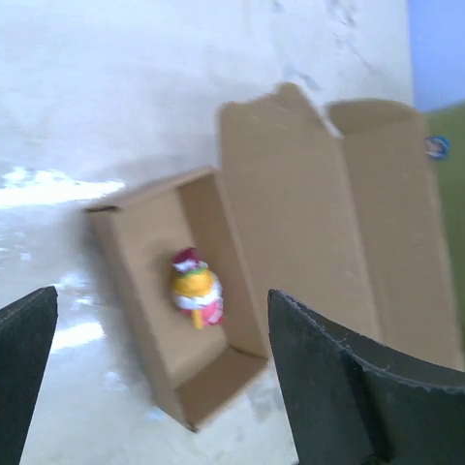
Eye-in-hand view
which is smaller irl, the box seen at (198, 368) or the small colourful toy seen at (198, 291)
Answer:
the small colourful toy
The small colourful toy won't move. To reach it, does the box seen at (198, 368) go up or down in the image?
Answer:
up
